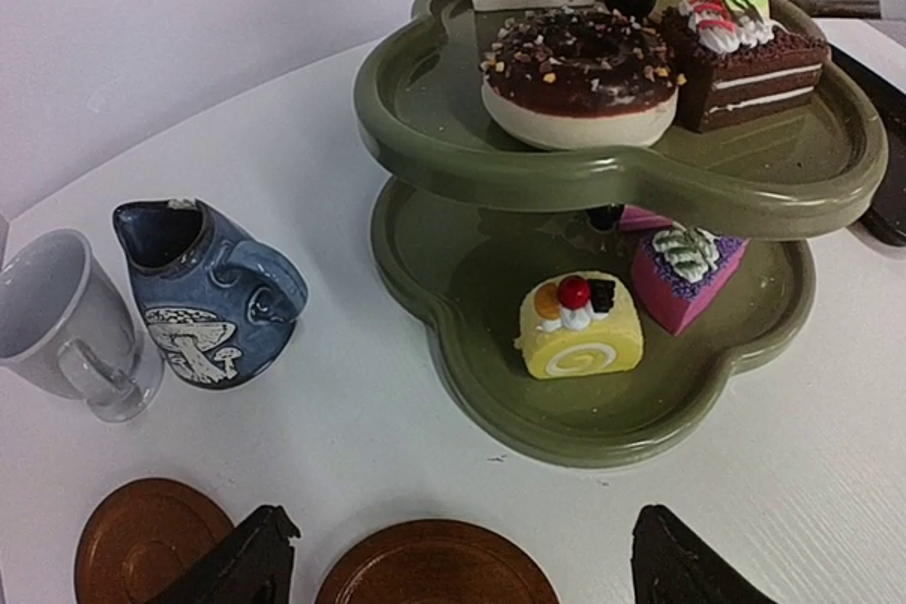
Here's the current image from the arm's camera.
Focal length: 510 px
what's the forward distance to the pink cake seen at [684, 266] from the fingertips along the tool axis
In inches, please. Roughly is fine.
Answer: 7 in.
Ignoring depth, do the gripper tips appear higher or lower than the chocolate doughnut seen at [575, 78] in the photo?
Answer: Lower.
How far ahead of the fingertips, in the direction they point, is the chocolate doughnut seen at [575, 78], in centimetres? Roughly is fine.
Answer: 9 cm.
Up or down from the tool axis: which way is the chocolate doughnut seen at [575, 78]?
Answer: Up.
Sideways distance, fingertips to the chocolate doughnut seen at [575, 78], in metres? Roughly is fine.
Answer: 0.03 m right.
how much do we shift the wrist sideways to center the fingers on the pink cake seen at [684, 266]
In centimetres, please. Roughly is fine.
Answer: 11 cm right.
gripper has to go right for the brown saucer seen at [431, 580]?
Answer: No.
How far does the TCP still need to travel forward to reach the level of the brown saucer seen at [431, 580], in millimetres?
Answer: 58 mm.
